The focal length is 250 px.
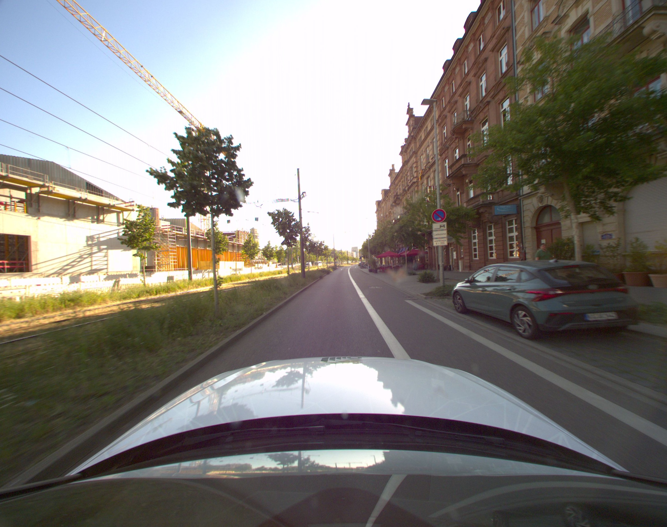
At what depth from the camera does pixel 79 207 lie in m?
29.2

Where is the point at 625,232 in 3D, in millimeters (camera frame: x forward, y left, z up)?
(10051, -11570, 1179)

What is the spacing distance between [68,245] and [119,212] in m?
7.63

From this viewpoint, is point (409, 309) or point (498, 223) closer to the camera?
point (409, 309)

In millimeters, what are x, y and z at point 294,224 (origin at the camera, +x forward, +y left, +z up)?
(17771, 3100, 2655)

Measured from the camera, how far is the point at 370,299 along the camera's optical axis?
10.9 metres

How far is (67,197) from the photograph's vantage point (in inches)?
1047

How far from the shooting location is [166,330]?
4.81m

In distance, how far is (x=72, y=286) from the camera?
12970 mm

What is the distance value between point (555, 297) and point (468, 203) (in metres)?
17.3

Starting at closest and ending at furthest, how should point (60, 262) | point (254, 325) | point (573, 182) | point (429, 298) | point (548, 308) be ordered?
point (548, 308) < point (254, 325) < point (573, 182) < point (429, 298) < point (60, 262)

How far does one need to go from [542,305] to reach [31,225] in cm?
4006

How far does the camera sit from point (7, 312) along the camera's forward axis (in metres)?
8.66

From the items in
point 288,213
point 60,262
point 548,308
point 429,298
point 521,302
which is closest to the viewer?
point 548,308

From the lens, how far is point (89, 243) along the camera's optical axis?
98.4 feet

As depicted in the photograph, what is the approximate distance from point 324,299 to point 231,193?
19.8 feet

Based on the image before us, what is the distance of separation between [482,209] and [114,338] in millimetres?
19948

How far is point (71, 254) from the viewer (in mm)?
28155

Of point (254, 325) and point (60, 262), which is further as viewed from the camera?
point (60, 262)

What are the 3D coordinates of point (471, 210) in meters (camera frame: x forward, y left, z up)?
(17.03, -9.06, 3.48)

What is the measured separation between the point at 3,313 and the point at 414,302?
14.6 meters

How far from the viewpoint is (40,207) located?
25.5 m

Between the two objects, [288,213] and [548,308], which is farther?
[288,213]
